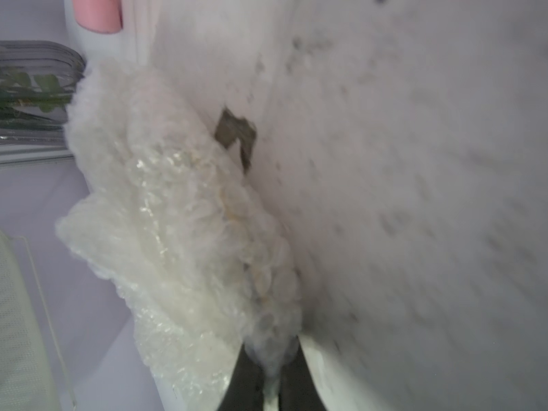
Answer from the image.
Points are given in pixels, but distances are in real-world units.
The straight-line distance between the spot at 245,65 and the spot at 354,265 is 3.0 inches.
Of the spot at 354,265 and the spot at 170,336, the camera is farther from the spot at 170,336.
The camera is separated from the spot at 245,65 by 3.3 inches.
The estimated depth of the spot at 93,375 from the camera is 17.6 inches.
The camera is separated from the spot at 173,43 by 4.4 inches.
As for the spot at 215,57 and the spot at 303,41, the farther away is the spot at 215,57.
